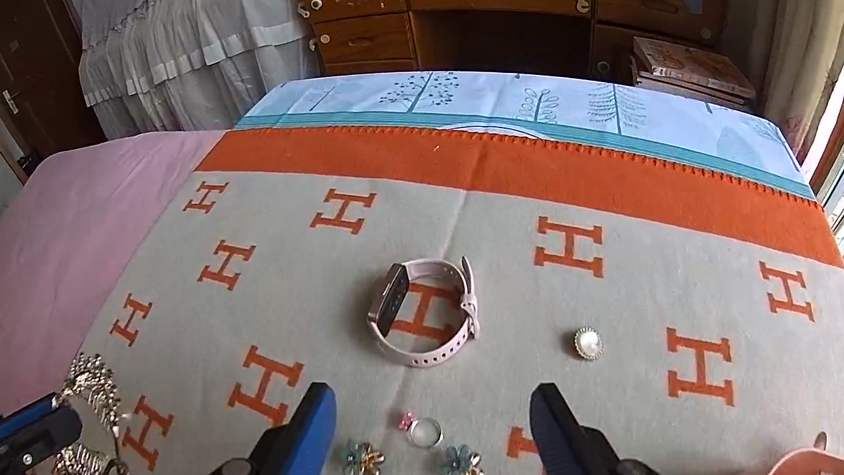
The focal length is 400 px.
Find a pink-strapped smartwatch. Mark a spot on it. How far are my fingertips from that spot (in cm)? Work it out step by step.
Where the fingertips would meet: pixel (435, 395), depth: about 12.9 cm
Pink-strapped smartwatch: pixel (389, 299), depth: about 23.0 cm
Ahead = object depth - fingertip depth = 23.0 - 12.9 = 10.1 cm
Right of the fingertips: about -2.6 cm
Down from the fingertips: about -2.8 cm
Total distance = sqrt(ahead^2 + right^2 + down^2) = sqrt(10.1^2 + (-2.6)^2 + (-2.8)^2) = 10.8 cm
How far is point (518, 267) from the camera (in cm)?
25.3
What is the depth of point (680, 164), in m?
0.287
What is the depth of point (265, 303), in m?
0.268
